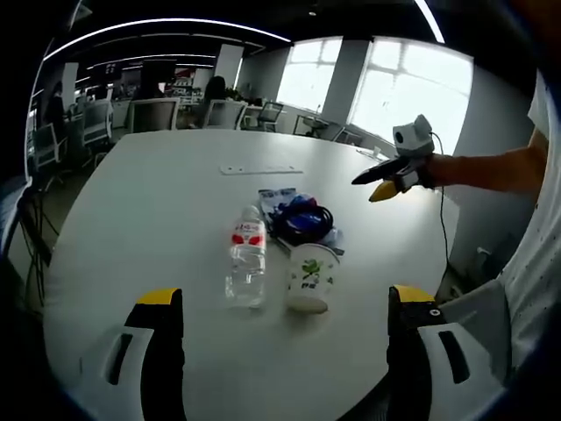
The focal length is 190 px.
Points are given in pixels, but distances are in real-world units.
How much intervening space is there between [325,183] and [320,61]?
3.751 m

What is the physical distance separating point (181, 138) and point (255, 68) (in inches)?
229.25

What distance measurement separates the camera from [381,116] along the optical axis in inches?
88.54

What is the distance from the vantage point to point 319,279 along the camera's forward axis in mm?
219

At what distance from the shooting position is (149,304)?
0.220 feet

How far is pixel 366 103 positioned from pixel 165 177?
299.0 cm

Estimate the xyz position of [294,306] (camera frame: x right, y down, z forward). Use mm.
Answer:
(12, 128, 220)

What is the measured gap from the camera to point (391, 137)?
220.9 centimetres

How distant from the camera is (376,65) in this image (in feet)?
6.629

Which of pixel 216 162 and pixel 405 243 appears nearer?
pixel 405 243

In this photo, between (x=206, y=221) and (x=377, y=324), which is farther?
(x=206, y=221)

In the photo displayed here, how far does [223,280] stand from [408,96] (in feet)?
9.537

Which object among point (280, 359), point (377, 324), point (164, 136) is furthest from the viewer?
point (164, 136)

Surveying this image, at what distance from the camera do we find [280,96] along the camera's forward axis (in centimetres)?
407.3

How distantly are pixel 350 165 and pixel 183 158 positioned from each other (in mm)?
814

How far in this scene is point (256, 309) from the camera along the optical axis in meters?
0.220

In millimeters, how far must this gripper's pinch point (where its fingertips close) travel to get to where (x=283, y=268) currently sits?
173

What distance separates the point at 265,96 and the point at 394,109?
3704 mm

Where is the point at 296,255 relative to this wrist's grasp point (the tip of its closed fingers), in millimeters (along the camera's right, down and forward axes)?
(18, 15, 132)

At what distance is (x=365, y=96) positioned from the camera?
236.2 cm

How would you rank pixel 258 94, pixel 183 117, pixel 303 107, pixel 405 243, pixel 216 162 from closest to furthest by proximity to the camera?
1. pixel 405 243
2. pixel 216 162
3. pixel 183 117
4. pixel 303 107
5. pixel 258 94

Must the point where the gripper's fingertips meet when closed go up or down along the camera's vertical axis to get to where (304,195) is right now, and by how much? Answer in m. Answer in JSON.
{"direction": "up", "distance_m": 0.082}

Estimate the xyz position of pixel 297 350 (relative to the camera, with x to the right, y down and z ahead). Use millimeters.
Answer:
(15, 175, 181)

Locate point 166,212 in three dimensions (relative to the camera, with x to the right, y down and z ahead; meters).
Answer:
(-0.242, 0.007, 0.319)

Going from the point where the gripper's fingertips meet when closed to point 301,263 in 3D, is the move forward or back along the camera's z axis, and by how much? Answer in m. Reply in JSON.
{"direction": "forward", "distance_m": 0.115}

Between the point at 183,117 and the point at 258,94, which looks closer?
the point at 183,117

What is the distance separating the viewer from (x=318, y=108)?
3178mm
